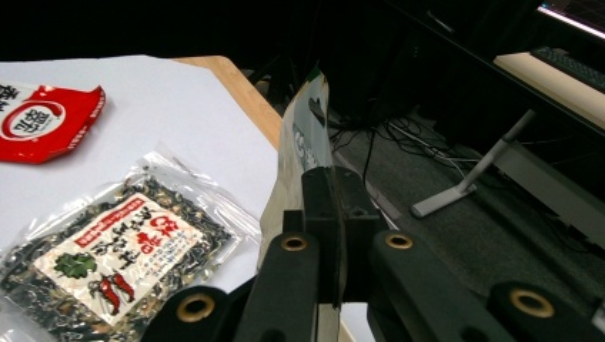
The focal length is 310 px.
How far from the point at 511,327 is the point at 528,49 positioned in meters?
2.015

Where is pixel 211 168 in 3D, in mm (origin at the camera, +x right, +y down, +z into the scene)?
(-129, -3, 444)

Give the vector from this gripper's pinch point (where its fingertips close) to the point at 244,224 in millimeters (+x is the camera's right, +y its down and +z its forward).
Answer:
(-80, 59, 270)

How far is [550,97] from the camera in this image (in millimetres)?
810

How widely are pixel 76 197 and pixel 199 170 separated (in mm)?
144

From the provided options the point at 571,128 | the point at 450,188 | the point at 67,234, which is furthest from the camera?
the point at 450,188

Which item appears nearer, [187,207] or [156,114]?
[187,207]

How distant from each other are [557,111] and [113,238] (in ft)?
3.233

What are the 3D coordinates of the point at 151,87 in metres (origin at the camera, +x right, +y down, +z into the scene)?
(-0.262, -0.146, 0.540)

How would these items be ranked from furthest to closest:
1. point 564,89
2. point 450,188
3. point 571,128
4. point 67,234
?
1. point 450,188
2. point 564,89
3. point 571,128
4. point 67,234

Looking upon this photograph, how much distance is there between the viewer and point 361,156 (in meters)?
1.688

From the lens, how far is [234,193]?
42.5 cm

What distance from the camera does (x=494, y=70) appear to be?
0.862 m

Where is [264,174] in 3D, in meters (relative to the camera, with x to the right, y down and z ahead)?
(-0.056, 0.005, 0.464)

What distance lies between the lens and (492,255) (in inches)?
55.49

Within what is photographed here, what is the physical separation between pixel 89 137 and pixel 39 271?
207 millimetres

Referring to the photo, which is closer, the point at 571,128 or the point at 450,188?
the point at 571,128

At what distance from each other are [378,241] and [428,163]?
1.876 metres

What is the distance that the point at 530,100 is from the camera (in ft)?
2.680

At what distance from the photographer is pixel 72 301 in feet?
0.899

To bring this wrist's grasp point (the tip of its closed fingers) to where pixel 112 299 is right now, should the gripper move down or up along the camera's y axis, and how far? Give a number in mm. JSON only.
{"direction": "down", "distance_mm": 112}

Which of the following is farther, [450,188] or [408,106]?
[408,106]

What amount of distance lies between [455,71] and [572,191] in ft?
3.020

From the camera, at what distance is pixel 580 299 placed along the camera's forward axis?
1.354 meters

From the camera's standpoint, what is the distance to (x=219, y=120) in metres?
0.524

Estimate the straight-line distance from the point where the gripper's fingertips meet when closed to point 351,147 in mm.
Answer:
1632

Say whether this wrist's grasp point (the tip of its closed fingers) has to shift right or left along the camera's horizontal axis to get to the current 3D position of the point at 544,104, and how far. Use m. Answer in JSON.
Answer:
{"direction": "right", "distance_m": 0.618}
